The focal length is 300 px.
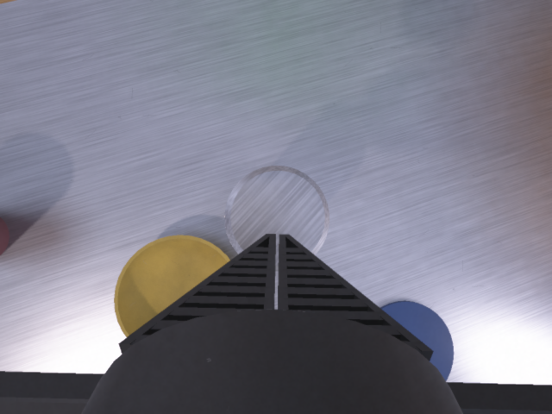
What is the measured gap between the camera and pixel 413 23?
0.335 m

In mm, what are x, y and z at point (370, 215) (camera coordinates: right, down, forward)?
(99, 9, 316)

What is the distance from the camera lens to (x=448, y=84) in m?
0.334

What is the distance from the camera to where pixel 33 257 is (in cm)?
28.3

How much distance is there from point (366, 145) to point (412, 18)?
154 mm

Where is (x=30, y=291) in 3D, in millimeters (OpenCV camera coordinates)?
(-228, 79, 281)

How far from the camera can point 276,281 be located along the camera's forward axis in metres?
0.303

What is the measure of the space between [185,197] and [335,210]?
0.152m

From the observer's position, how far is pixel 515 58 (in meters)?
0.344

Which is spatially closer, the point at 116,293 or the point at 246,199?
the point at 246,199

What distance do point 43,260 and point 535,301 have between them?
0.505 m

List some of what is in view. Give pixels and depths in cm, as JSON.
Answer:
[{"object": "bowl", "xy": [162, 277], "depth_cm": 28.9}, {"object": "can", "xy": [277, 209], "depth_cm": 18.5}]

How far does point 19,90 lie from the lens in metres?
0.291

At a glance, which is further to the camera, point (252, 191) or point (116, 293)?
point (116, 293)

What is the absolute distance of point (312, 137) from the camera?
316mm

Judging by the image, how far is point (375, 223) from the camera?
1.038ft

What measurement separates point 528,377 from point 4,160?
1.880 ft
